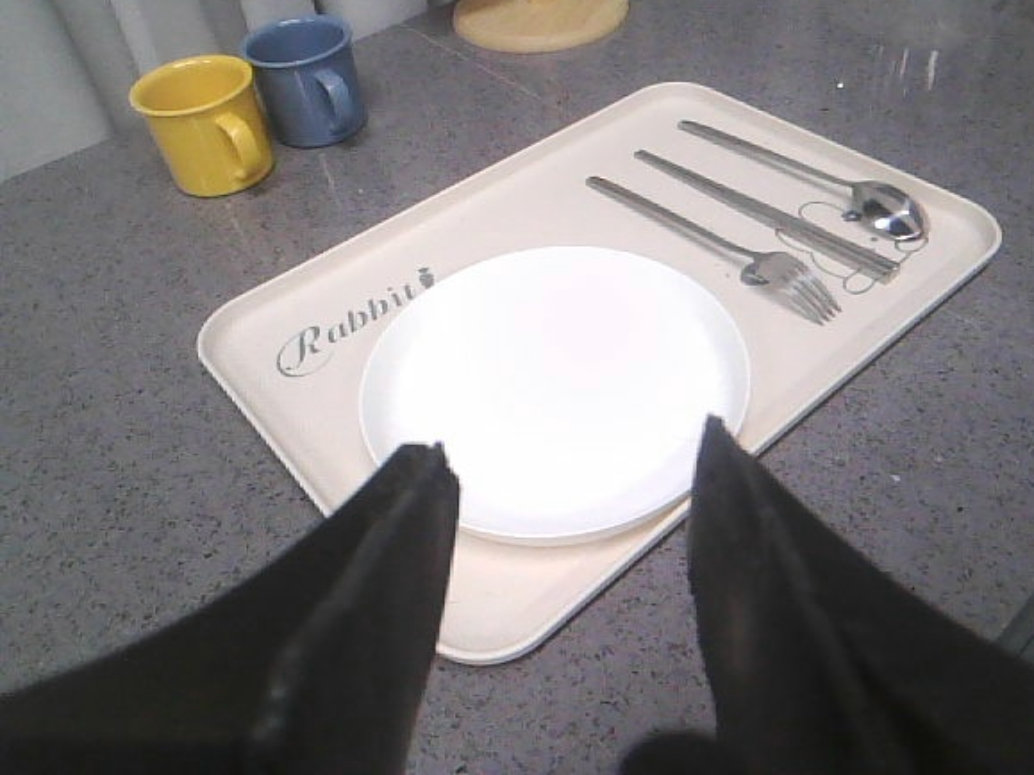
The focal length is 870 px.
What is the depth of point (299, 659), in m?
0.07
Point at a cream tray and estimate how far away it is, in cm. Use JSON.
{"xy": [517, 213], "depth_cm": 54.1}
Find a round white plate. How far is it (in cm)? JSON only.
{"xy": [554, 386], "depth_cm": 42.6}
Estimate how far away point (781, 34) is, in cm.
69.4
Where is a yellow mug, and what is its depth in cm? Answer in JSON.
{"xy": [202, 124], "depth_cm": 54.1}
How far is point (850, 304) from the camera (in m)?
0.46
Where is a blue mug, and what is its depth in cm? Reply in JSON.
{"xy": [306, 79], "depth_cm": 57.9}
